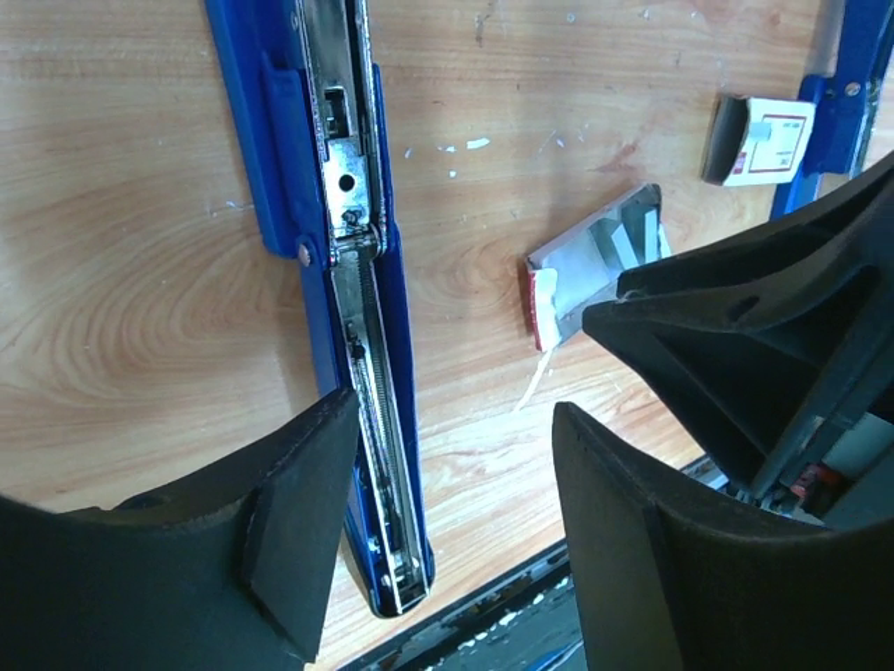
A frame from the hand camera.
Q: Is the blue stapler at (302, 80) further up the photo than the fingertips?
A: Yes.
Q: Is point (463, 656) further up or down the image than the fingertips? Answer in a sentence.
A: In the image, point (463, 656) appears further down.
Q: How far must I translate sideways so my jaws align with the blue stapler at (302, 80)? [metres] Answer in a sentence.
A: Lining my fingers up with the blue stapler at (302, 80) takes a sideways move of 0.032 metres to the left.
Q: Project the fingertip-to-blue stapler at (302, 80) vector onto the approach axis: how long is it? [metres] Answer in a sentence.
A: Depth-wise, along the approach, the blue stapler at (302, 80) lies in front of the fingers by 0.033 metres.
